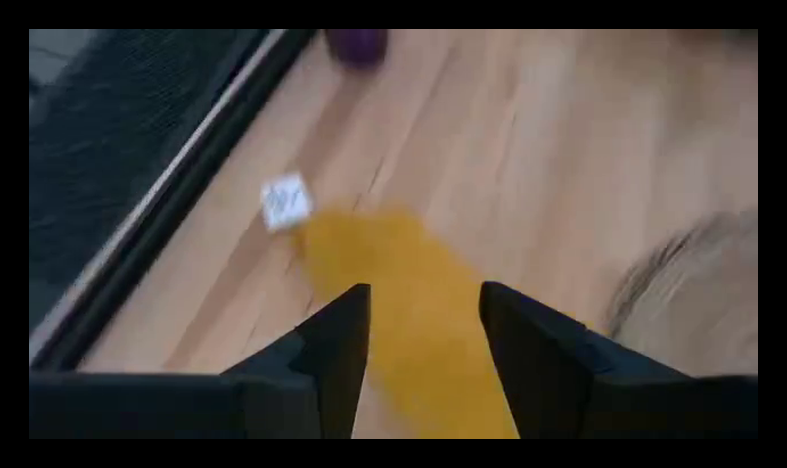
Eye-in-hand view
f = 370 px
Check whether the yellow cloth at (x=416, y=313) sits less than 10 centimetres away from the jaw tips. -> no
